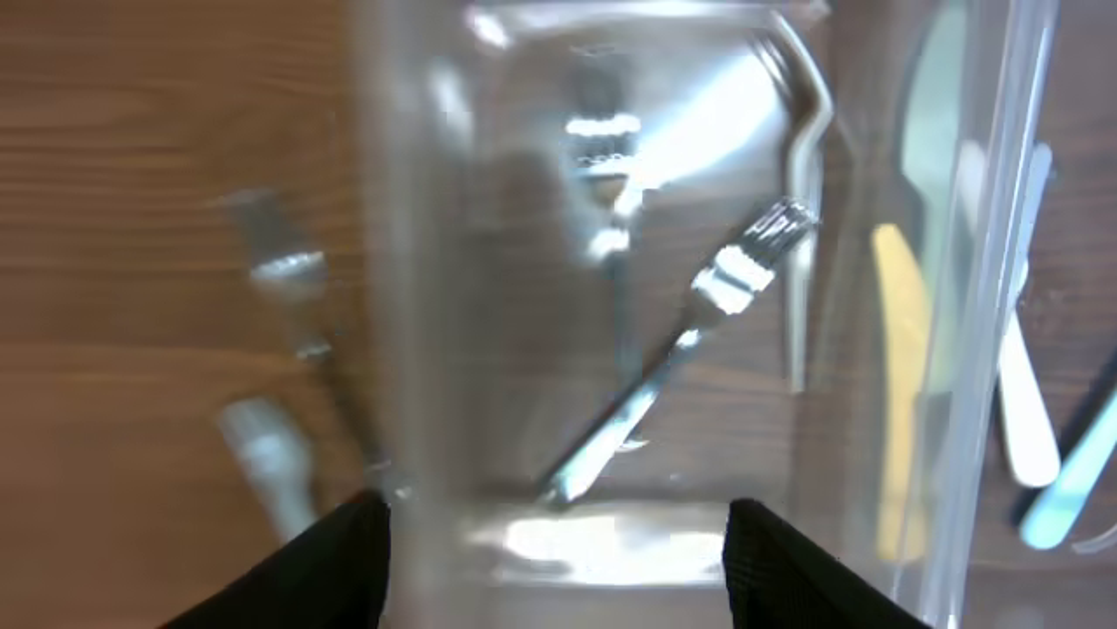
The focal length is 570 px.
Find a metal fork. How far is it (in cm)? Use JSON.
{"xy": [735, 276], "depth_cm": 27.3}
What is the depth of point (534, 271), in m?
0.27
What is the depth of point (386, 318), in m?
0.28
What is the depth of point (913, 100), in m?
0.25
